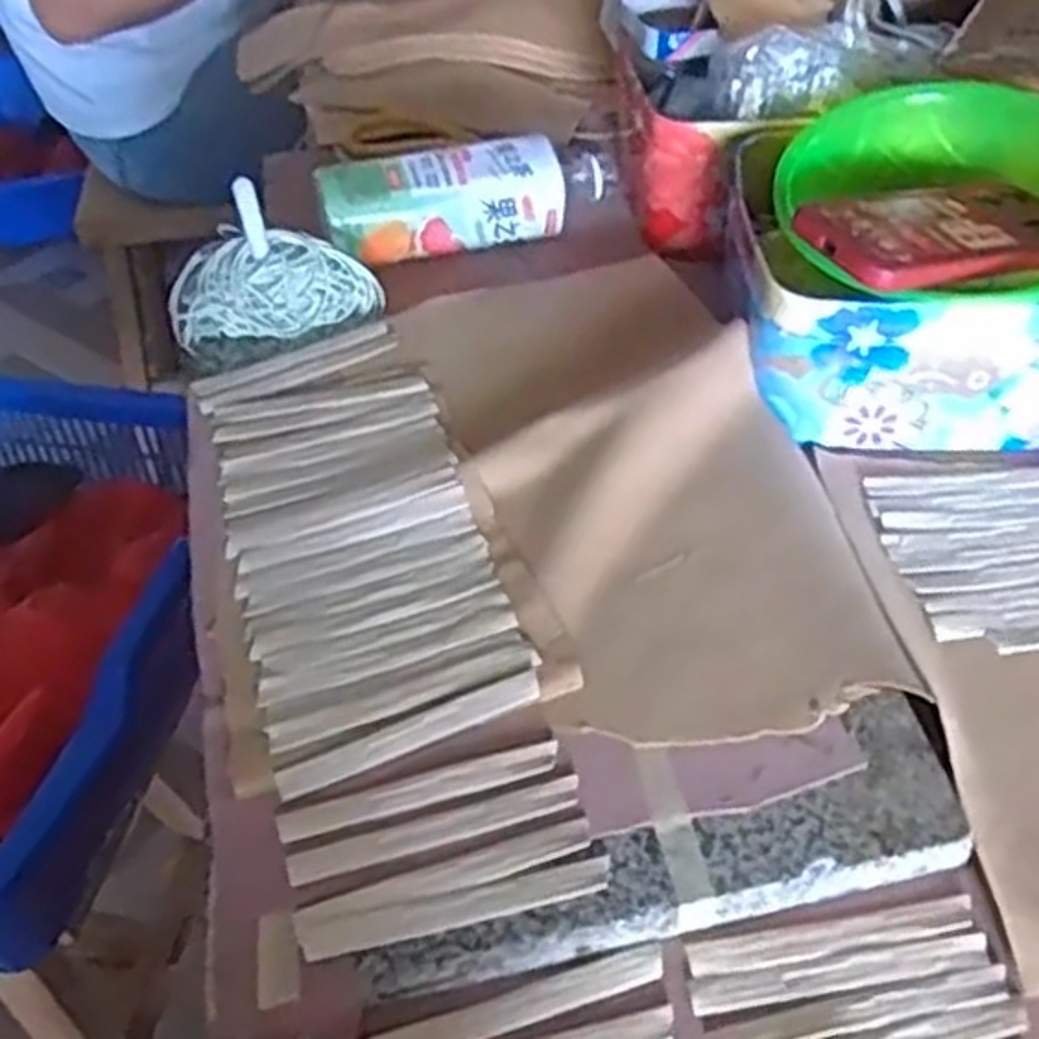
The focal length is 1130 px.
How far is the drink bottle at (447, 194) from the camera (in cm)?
76.9
